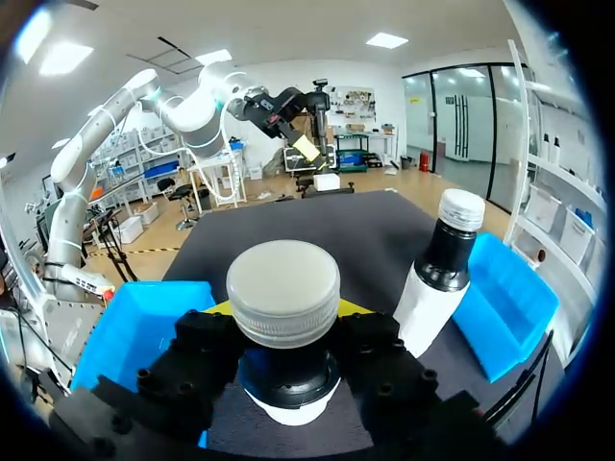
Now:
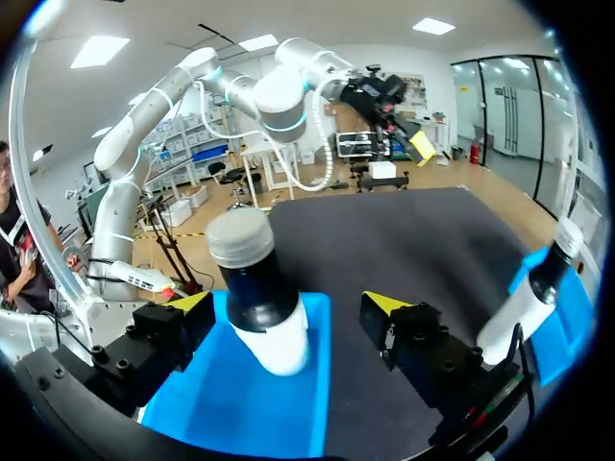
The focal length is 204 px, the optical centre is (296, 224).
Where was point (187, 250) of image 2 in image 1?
[137, 265]
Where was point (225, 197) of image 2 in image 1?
[175, 213]
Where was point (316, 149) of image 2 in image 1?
[264, 164]
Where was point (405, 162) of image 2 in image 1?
[352, 174]
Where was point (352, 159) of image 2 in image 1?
[297, 173]
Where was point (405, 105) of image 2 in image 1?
[354, 118]
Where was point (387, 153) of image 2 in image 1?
[334, 165]
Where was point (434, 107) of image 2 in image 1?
[384, 119]
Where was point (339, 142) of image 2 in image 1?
[286, 157]
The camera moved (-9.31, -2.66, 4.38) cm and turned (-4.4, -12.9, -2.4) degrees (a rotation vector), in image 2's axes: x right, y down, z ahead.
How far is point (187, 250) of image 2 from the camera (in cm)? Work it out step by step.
Same point in image 1: (137, 265)
Lens distortion: too large to triangulate
Estimated depth ≈ 188.7 cm
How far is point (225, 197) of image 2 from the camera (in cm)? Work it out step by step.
Same point in image 1: (175, 213)
Lens distortion: too large to triangulate
Estimated depth ≈ 298.8 cm
